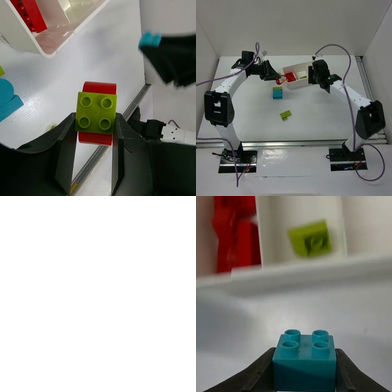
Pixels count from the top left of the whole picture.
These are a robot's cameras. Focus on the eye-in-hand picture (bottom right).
What depth would a depth sensor at the camera report for the cyan brick at (304, 356)? Round it.
roughly 5 inches
3 inches of clearance, enough for the cyan brick at (304, 356)? Return a boolean.
true
